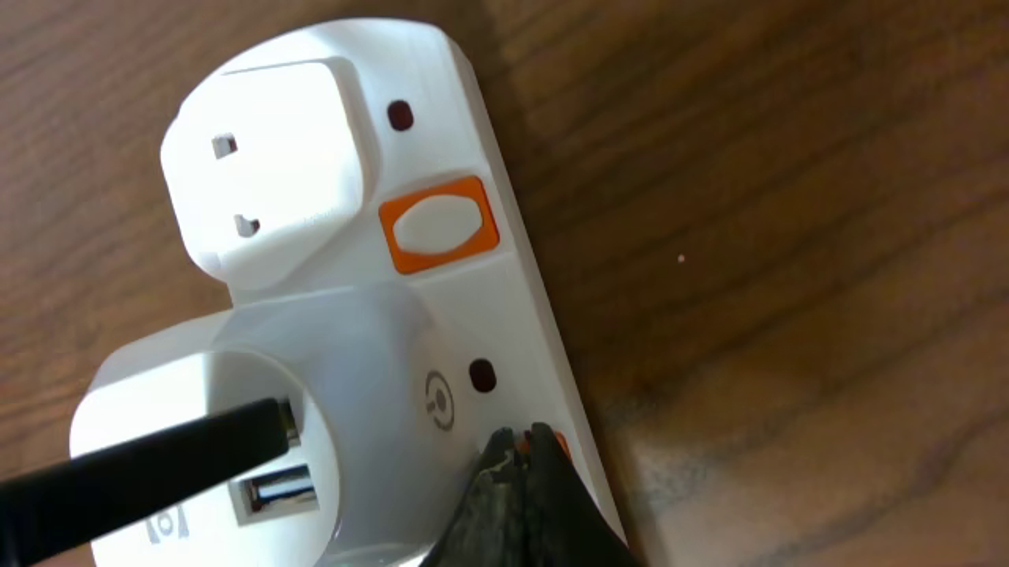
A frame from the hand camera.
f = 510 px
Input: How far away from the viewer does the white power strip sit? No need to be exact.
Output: That's 10 cm.
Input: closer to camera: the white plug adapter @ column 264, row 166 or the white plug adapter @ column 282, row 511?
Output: The closer one is the white plug adapter @ column 282, row 511.
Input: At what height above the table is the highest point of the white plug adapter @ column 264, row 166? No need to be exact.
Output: Its top is 3 cm up.
